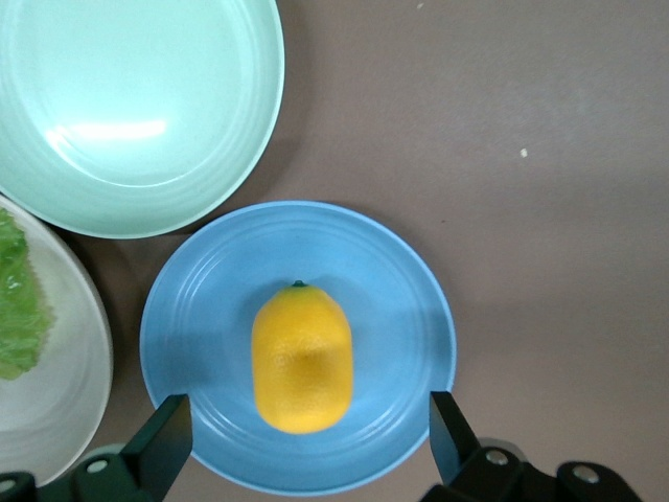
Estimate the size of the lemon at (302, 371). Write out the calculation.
True span ≈ 8.2 cm
Edges: (302, 282), (302, 433)
Span in pixels = 433 - 282 = 151 px
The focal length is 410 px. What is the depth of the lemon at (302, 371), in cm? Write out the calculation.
Distance from the camera = focal length * true span / span in pixels = 410 * 8.2 / 151 = 22.3 cm
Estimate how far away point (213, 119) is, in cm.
23.5
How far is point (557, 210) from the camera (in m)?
0.254
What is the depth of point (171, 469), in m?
0.131
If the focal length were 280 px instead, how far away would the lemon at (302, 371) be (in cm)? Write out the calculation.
Distance from the camera = focal length * true span / span in pixels = 280 * 8.2 / 151 = 15.2 cm
